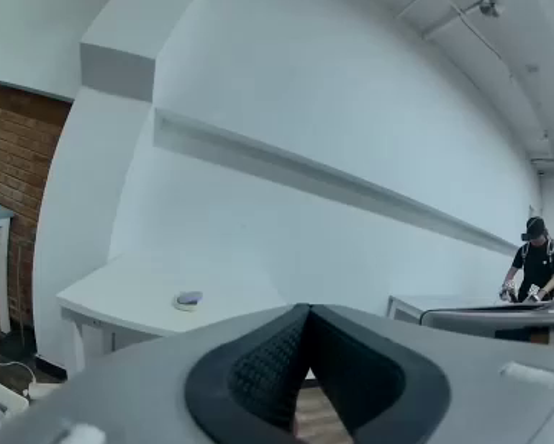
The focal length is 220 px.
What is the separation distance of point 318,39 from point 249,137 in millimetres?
812

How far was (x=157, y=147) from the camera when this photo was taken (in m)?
1.038

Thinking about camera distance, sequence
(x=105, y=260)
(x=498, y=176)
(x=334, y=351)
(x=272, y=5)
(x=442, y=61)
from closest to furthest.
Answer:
(x=334, y=351), (x=105, y=260), (x=272, y=5), (x=442, y=61), (x=498, y=176)

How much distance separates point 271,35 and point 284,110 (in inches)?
19.18

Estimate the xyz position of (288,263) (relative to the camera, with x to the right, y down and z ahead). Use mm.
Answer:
(65, 240, 1262)

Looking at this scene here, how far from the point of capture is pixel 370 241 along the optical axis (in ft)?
4.631

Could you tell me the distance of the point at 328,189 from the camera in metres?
1.306

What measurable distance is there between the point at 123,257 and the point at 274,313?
114.9cm

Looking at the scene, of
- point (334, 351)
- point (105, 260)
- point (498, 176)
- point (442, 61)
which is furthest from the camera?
point (498, 176)

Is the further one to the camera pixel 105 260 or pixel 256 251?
pixel 256 251

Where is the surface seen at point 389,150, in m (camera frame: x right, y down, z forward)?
(0.716, -0.453, 1.228)

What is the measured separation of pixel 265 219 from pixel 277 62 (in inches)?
34.55

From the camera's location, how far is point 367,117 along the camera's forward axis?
1174 mm

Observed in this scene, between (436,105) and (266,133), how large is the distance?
152.1 centimetres

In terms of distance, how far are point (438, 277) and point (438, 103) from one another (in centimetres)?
155.9

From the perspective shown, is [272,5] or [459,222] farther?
[459,222]

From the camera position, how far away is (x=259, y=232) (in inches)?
47.66

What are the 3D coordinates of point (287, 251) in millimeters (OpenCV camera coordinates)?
(57, 172, 1256)

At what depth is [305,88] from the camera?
3.467 feet

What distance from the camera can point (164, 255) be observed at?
108.7 cm

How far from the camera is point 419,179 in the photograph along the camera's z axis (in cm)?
131.7

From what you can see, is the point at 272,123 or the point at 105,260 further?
the point at 272,123

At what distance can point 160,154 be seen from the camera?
1.045 meters
